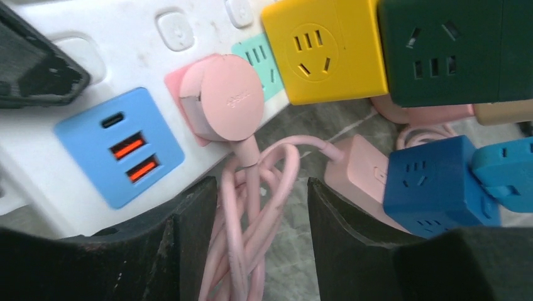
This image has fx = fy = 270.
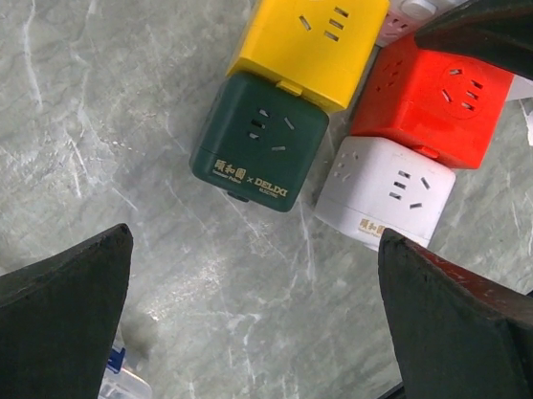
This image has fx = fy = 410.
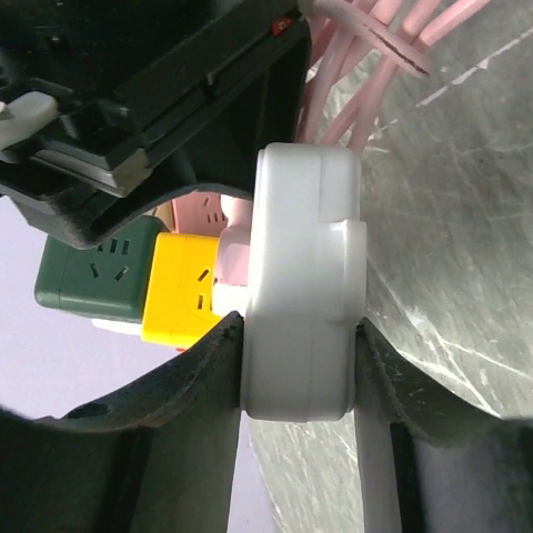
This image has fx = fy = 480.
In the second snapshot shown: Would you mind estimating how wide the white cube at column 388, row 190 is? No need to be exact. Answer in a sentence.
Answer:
The white cube at column 388, row 190 is approximately 7 centimetres in width.
